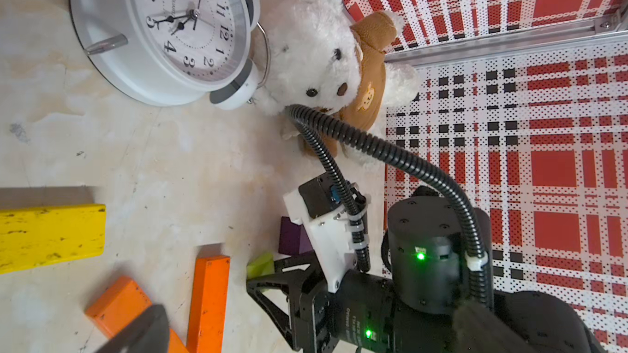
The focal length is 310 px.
If a tool sits on the left side of the clock in the camera's view and pushes it sideways, will the clock move away from the gripper?
[A] no
[B] yes
A
From the viewpoint of someone standing in front of the camera but facing away from the lens, on which side, left or right, does the yellow block seen at (3, 235) sit relative to the clock?
[A] right
[B] left
B
Interpolating halfway from the yellow block seen at (3, 235) toward the orange bar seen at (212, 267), is the new point to the left or right of where you started?
[A] left
[B] right
B
Would you be wrong to say the orange bar is in neither the centre nor the right of the picture?
[A] yes
[B] no
B
If a radar at the camera scanned the scene, which of the yellow block seen at (3, 235) or the orange bar would give the shorter echo delay?
[A] the yellow block
[B] the orange bar
A
Subtracting the camera distance of the yellow block seen at (3, 235) from that of the orange bar, is the result positive or negative?
[A] negative
[B] positive
B
